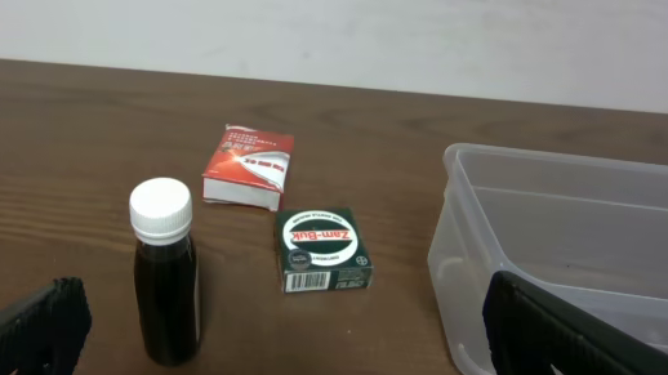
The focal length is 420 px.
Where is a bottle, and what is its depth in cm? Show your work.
Pixel: (165, 267)
Edge pixels: (134, 273), (198, 269)
Apparent size = √((198 − 134)² + (273 − 269)²) = 64 px
Physical size ≈ 3.3 cm
Depth = focal length × physical size ÷ apparent size = 420 × 3.3 ÷ 64 = 21.7 cm
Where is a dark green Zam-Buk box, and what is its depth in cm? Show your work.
Pixel: (323, 254)
Edge pixels: (278, 252), (363, 247)
Apparent size = √((363 − 278)² + (252 − 247)²) = 85 px
Physical size ≈ 6.2 cm
Depth = focal length × physical size ÷ apparent size = 420 × 6.2 ÷ 85 = 30.6 cm
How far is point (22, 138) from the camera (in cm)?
44.2
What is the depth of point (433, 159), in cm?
46.4
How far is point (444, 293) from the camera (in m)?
0.294
